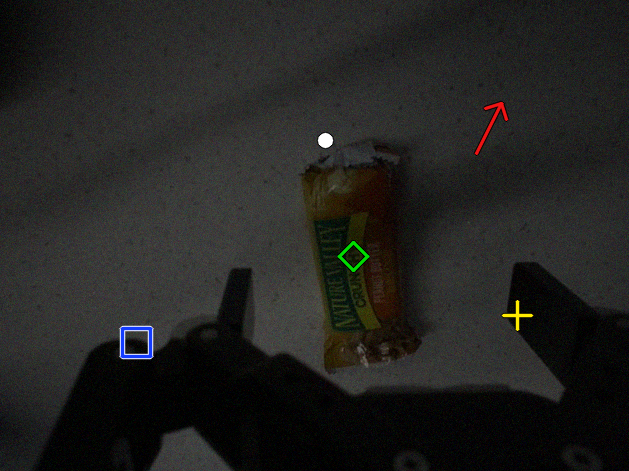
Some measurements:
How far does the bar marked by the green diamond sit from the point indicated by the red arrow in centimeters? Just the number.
10

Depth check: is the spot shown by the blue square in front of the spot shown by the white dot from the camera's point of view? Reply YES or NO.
YES

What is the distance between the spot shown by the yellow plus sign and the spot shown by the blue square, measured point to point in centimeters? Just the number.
12

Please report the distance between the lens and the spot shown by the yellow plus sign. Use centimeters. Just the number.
16

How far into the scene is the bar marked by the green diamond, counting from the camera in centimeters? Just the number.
22

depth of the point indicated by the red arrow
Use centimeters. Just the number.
22

